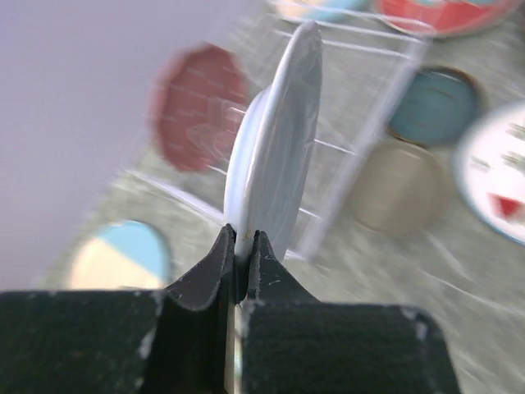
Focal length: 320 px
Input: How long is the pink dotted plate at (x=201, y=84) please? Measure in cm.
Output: 19.1 centimetres end to end.
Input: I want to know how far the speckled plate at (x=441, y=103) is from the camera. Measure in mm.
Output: Its depth is about 476 millimetres.
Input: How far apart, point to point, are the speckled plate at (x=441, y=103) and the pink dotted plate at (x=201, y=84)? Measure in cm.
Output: I get 36.3 centimetres.
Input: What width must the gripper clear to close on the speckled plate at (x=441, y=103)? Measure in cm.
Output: Approximately 10.4 centimetres.
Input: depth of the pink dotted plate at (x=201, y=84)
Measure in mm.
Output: Approximately 486 millimetres.
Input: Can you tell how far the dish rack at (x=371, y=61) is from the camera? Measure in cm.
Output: It's 54.9 centimetres away.
